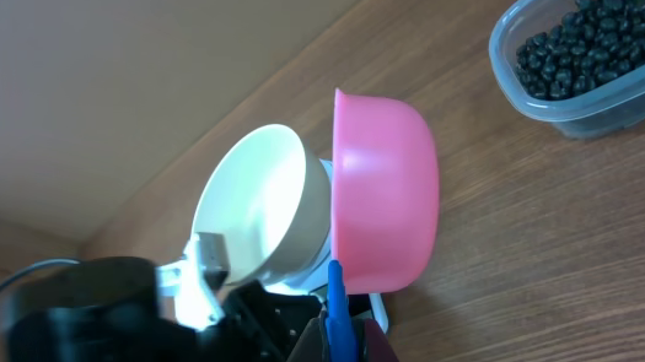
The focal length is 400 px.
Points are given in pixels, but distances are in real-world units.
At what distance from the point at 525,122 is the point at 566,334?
174mm

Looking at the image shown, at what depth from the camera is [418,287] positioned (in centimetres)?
33.7

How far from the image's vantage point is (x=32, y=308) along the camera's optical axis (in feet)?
0.595

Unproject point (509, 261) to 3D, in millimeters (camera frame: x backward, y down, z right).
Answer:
(-294, 62, 143)

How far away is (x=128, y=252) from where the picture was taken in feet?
2.588

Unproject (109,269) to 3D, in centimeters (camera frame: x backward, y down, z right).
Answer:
(-21.6, 4.7, -11.2)

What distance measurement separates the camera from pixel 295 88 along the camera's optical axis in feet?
2.011

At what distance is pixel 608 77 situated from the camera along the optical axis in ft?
0.801

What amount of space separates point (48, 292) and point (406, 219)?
0.568 ft

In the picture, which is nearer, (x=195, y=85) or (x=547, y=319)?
(x=547, y=319)

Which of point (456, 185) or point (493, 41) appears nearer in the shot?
point (493, 41)

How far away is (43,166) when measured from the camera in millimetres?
801

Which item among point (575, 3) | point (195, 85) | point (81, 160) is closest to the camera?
point (575, 3)

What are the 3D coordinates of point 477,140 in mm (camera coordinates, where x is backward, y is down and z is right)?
(-358, -37, 142)

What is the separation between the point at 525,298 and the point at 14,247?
1034 mm

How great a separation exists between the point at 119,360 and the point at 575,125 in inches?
12.33

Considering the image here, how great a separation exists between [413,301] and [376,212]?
239 mm

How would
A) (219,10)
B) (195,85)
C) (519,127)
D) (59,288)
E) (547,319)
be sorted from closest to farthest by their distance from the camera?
(59,288) < (547,319) < (519,127) < (219,10) < (195,85)

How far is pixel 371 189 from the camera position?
4.90 inches

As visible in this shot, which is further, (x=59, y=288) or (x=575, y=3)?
(x=575, y=3)

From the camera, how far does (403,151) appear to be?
0.425 feet

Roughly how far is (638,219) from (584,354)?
0.095m

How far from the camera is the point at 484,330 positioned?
286 mm
